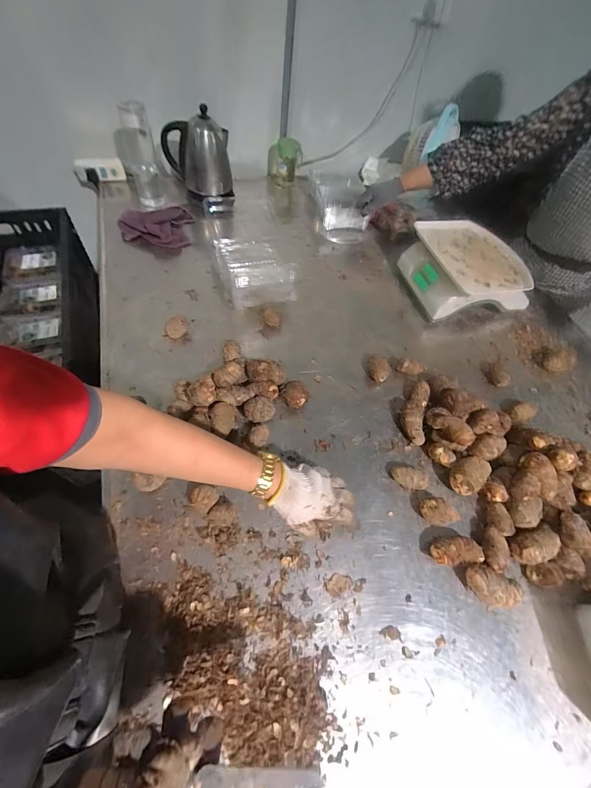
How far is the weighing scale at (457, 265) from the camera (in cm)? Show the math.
Edges: (399, 272), (530, 272)
Real size ≈ 35.8 cm
Size in the image = 530 − 399 = 131 px
Focal length ≈ 320 px
Distance from the camera = focal length × real size ÷ size in the image = 320 × 35.8 ÷ 131 = 87.5 cm
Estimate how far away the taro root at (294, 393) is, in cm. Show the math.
Edges: (296, 380), (296, 409)
Real size ≈ 6.0 cm
Size in the image = 409 − 380 = 29 px
Distance from the camera = focal length × real size ÷ size in the image = 320 × 6.0 ÷ 29 = 66.2 cm
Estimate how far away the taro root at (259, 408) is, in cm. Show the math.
Edges: (242, 410), (275, 410)
Real size ≈ 6.4 cm
Size in the image = 275 − 242 = 33 px
Distance from the camera = focal length × real size ÷ size in the image = 320 × 6.4 ÷ 33 = 62.1 cm
